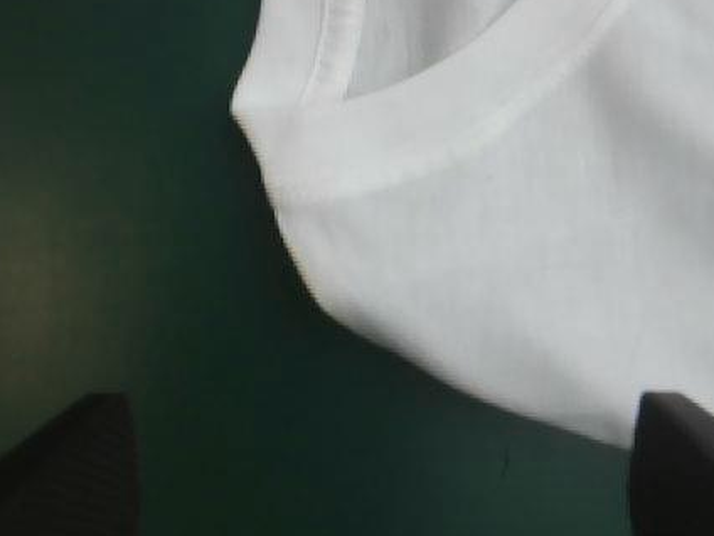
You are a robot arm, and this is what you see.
<question>What's the range from the camera to the collar at (x=490, y=90)? Use a full sentence.</question>
<answer>Relative to the camera, the collar at (x=490, y=90) sits at a depth of 0.216 meters.</answer>
<question>Give me the range from the camera to the spot at (x=474, y=41). Use a full sentence.</question>
<answer>In this image, the depth of the spot at (x=474, y=41) is roughly 0.216 meters.</answer>
<question>How far is the spot at (x=586, y=270) from where the picture was taken? Use a full sentence.</question>
<answer>Relative to the camera, the spot at (x=586, y=270) sits at a depth of 0.218 meters.</answer>
<question>Please report the distance between the lens and the spot at (x=495, y=361). Use a full sentence.</question>
<answer>Judging by eye, the spot at (x=495, y=361) is 0.219 meters from the camera.</answer>
<question>For the log: distance between the collar at (x=490, y=90) and the spot at (x=4, y=364)? Reply in plain English.</question>
<answer>Straight-line distance, the collar at (x=490, y=90) to the spot at (x=4, y=364): 0.146 meters.</answer>
<question>What is the depth value of the spot at (x=379, y=85)? Use a full sentence.</question>
<answer>The spot at (x=379, y=85) appears at a camera distance of 0.216 meters.</answer>
<question>Tell me how far into the scene the spot at (x=4, y=364) sits, measured from the camera. Use a full sentence.</question>
<answer>The distance from the camera to the spot at (x=4, y=364) is 0.222 meters.</answer>
<question>From this vantage point, how far off is the spot at (x=256, y=164)? Use a full sentence.</question>
<answer>Relative to the camera, the spot at (x=256, y=164) sits at a depth of 0.219 meters.</answer>
